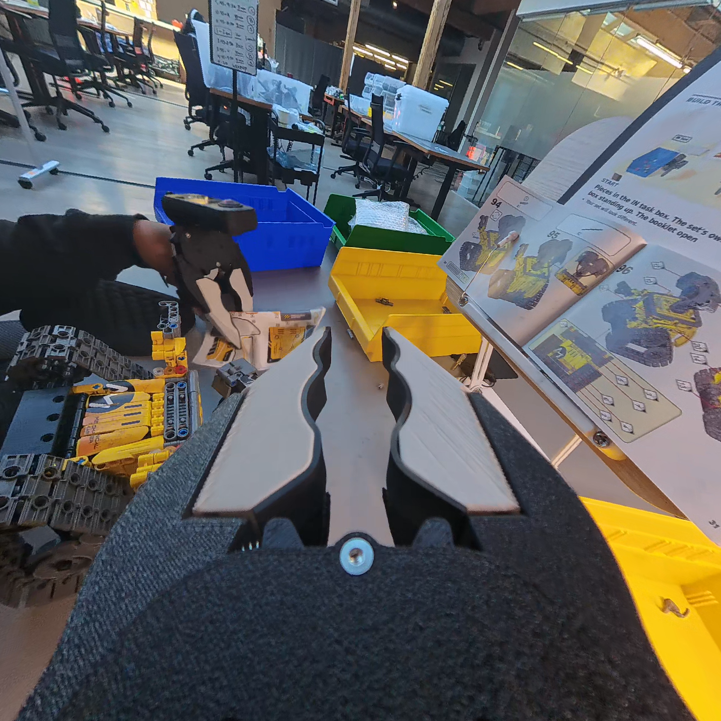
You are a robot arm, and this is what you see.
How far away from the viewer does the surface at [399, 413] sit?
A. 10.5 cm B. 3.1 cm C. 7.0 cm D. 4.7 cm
A
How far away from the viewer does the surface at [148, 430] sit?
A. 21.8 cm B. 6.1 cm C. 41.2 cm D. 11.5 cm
A
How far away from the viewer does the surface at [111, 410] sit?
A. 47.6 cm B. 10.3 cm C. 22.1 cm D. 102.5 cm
C
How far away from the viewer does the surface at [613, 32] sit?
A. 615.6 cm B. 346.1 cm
B
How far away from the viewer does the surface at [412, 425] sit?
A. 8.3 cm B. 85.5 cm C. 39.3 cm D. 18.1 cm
A
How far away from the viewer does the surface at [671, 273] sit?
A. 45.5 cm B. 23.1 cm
B
